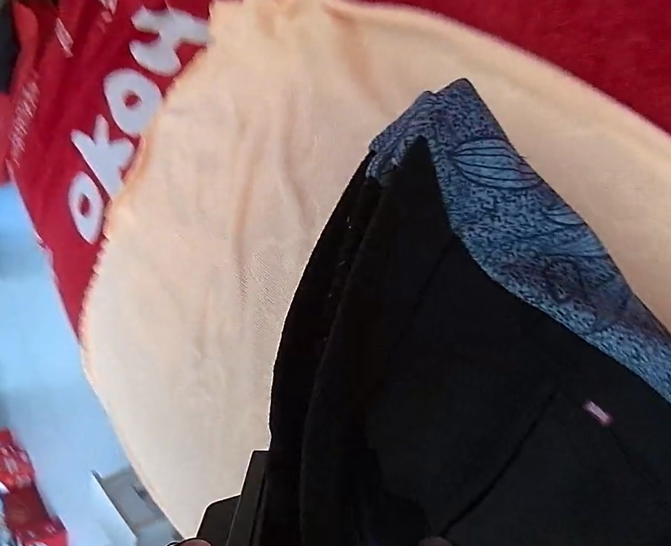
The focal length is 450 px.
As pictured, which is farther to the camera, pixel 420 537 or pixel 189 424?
pixel 189 424

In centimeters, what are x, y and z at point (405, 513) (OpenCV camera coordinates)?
(1.5, 4.7, 7.9)

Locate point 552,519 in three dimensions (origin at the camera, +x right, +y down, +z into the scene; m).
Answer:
(0.100, 0.104, 0.159)

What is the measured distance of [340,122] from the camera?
27.9 cm

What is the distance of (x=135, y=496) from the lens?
1048 millimetres

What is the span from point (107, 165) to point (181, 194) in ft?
0.519

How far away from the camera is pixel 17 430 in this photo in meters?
2.270

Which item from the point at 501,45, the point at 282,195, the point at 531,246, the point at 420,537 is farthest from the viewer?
the point at 282,195

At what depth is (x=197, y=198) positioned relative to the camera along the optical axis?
0.347m

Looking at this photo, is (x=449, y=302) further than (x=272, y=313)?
No

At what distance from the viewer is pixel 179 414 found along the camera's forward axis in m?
0.356

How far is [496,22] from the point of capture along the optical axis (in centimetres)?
21.1

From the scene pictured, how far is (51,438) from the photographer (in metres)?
1.866

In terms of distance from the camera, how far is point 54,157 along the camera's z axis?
551 mm

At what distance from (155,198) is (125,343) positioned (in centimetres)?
14.5

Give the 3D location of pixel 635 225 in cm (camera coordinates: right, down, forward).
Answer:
(15.3, -3.1, 19.1)

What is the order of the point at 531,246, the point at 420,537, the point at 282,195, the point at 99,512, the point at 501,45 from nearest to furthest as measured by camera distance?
1. the point at 420,537
2. the point at 531,246
3. the point at 501,45
4. the point at 282,195
5. the point at 99,512

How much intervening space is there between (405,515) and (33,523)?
2914 mm

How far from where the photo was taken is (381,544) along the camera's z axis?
0.228ft

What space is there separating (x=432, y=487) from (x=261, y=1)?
0.353 meters

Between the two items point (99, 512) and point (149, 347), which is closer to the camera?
point (149, 347)

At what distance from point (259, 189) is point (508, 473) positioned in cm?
24.2
